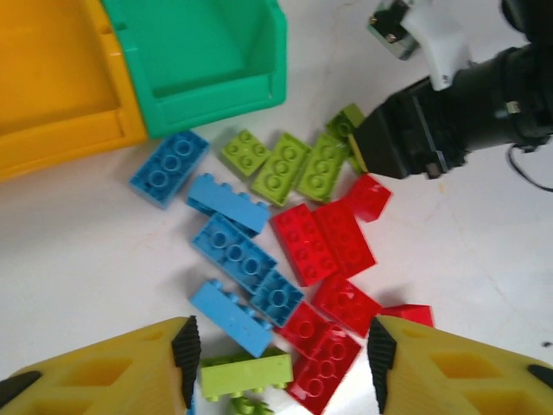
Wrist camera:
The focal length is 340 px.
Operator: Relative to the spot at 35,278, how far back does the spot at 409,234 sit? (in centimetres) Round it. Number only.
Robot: 9
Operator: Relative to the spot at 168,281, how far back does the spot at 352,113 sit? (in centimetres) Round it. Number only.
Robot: 5
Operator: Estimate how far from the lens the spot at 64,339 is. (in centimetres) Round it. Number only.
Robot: 24
